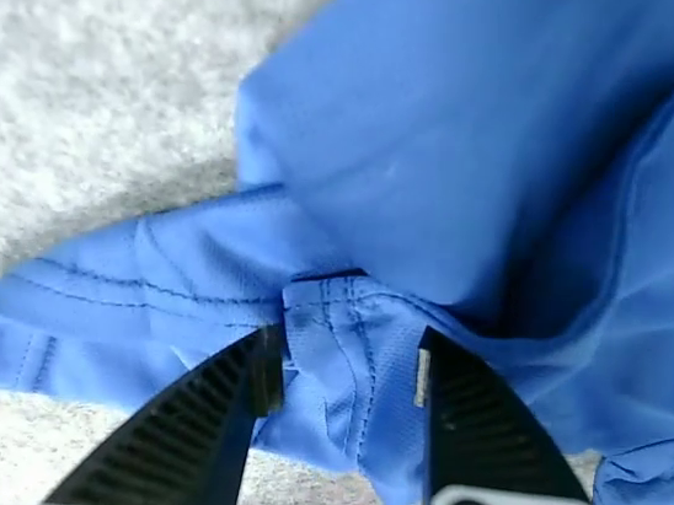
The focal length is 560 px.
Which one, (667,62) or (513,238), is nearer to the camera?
(667,62)

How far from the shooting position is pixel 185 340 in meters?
0.142

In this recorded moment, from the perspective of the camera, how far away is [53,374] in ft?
0.511

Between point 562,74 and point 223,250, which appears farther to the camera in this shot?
point 223,250

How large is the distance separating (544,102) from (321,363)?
7.6 cm

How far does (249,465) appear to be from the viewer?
0.709 feet

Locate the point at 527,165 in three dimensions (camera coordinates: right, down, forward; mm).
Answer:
(37, -17, 113)

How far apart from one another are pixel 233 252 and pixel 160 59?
0.145 feet

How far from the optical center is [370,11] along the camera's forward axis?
94 millimetres

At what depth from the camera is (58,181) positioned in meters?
0.123

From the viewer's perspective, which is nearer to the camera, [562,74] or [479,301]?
[562,74]

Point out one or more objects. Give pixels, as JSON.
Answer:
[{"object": "blue shirt", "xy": [477, 123]}]

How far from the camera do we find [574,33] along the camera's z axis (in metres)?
0.098

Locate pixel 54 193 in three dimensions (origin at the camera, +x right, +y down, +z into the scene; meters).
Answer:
(-0.065, -0.014, 0.125)

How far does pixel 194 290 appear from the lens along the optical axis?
0.437 feet

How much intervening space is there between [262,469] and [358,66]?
0.171 metres

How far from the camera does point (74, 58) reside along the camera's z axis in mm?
103
